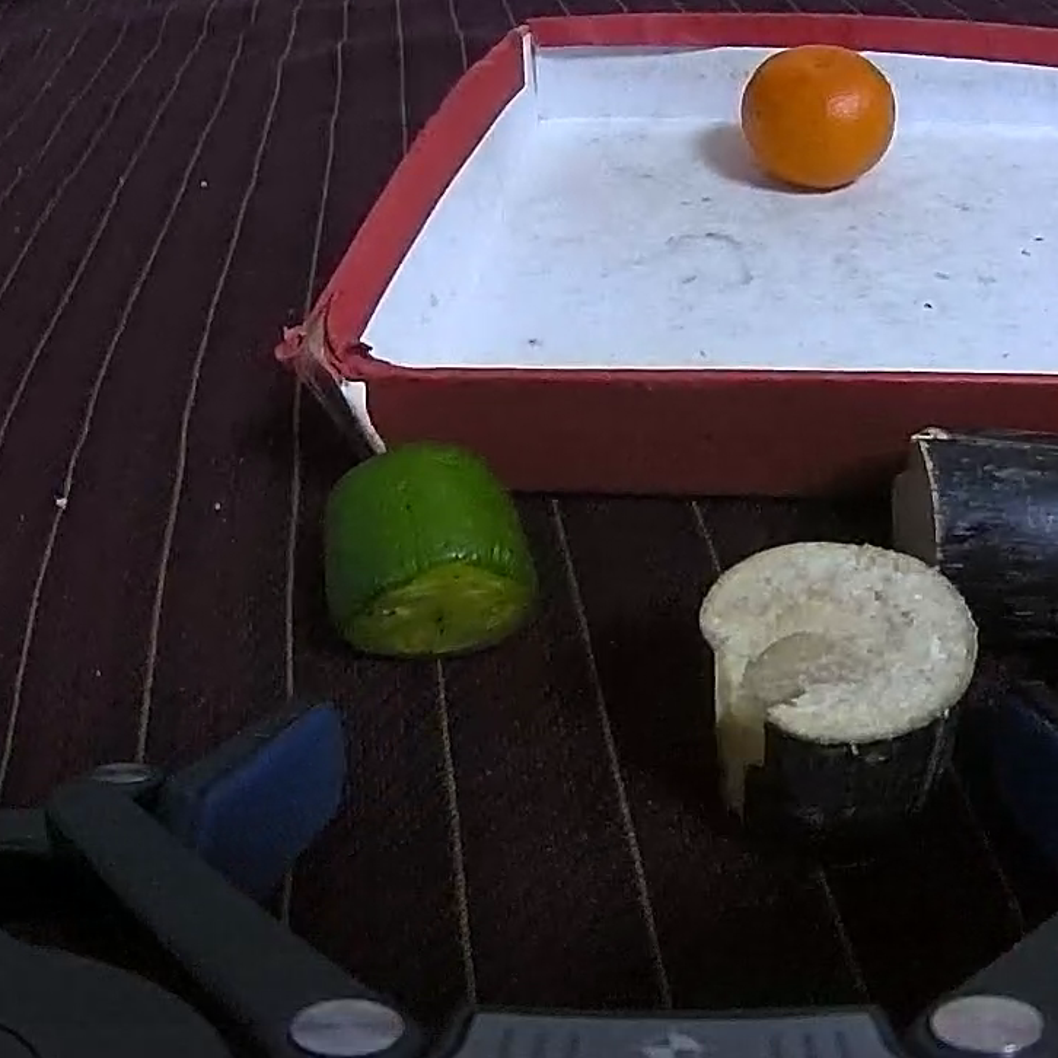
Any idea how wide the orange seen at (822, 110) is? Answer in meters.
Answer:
Somewhere near 0.043 m.
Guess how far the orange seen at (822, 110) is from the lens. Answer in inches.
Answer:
Around 11.2 in.
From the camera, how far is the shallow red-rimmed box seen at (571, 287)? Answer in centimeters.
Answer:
26.0 cm.
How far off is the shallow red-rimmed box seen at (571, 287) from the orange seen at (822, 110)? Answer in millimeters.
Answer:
My estimate is 87 mm.
